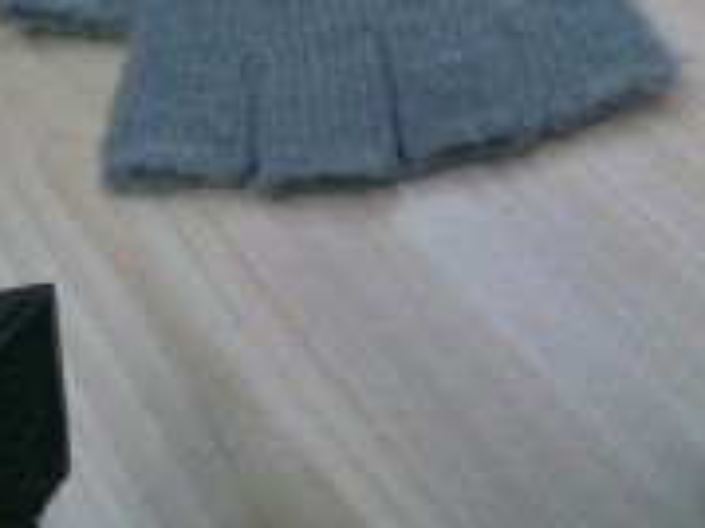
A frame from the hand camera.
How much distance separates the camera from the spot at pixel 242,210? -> 14.3 cm.
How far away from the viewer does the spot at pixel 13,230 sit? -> 14.5 cm.
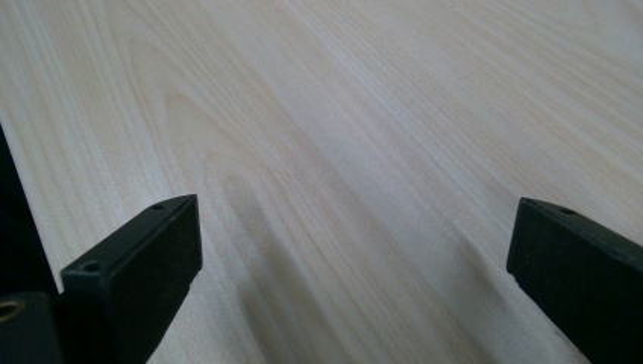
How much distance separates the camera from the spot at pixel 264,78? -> 14.5 cm.
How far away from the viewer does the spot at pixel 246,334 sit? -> 10.7 cm.
